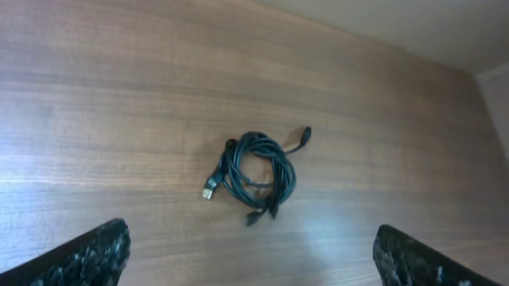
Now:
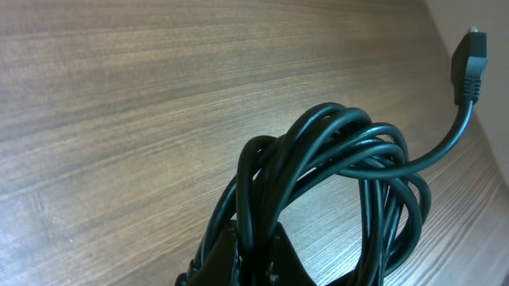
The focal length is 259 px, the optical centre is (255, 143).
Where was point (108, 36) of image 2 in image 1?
[263, 61]
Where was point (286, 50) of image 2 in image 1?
[363, 102]
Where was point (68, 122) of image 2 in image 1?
[233, 97]
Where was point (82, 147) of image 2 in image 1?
[235, 112]
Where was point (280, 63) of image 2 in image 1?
[357, 109]
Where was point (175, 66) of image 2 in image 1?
[293, 88]
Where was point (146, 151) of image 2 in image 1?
[266, 128]
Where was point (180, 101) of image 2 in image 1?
[291, 108]
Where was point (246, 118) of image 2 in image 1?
[326, 134]
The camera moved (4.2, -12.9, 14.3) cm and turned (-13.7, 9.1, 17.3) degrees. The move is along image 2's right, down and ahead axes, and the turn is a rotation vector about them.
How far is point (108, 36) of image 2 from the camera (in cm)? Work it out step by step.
Same point in image 1: (263, 61)
Lens distortion: small
With the camera's turn undone = (263, 61) rotated by (13.7, -9.1, -17.3) degrees = (182, -7)
Disparity in x = 182 - 108 = 74 px
Pixels from centre = 182 - 255 = -73 px
Depth = (focal length * move right - pixels from centre * move ahead) / disparity = (259 * 4.2 - (-73) * 14.3) / 74 = (1087.8 - (-1043.9)) / 74 = 2131.7 / 74 = 28.8 cm
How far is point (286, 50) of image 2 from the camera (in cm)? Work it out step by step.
Same point in image 1: (363, 102)
Lens distortion: small
With the camera's turn undone = (363, 102) rotated by (13.7, -9.1, -17.3) degrees = (298, 13)
Disparity in y = 13 - 50 = -37 px
Pixels from centre = 13 - 143 = -130 px
Depth = (focal length * move down - pixels from centre * move ahead) / disparity = (259 * (-12.9) - (-130) * 14.3) / (-37) = (-3341.1 - (-1859)) / (-37) = -1482.1 / (-37) = 40.1 cm
